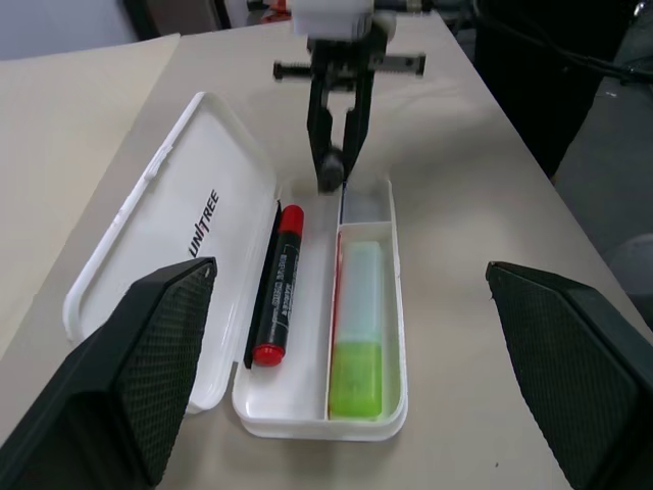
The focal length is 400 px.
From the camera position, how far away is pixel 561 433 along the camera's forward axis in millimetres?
71

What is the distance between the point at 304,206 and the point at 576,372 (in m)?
0.24

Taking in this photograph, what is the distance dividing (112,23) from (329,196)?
2.911 ft

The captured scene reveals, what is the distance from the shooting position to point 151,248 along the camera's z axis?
0.18 m

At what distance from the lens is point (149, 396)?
0.213ft

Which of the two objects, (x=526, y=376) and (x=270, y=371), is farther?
(x=270, y=371)

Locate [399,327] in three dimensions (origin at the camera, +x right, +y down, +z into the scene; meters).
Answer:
(0.039, 0.043, 0.215)

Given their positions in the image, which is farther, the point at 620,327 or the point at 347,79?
the point at 347,79

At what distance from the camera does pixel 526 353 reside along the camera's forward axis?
8.3 centimetres

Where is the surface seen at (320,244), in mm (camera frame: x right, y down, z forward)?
(-3, -1, 270)

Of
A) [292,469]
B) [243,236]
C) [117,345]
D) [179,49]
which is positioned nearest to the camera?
[117,345]

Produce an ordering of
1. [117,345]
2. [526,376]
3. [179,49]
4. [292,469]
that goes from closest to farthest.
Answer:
1. [117,345]
2. [526,376]
3. [292,469]
4. [179,49]

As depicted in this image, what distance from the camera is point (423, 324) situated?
222 mm

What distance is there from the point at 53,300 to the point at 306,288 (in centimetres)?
18.0

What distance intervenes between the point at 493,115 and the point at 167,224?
0.31m

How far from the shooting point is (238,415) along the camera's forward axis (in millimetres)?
201

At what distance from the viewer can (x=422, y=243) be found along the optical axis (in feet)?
0.86

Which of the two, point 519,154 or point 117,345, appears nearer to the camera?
point 117,345

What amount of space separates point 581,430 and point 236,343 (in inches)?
7.07

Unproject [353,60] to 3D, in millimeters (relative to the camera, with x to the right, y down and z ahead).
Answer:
(17, -114, 246)

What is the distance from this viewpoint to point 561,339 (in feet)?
0.23

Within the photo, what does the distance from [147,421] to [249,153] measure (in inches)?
9.44

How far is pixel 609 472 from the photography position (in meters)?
0.06
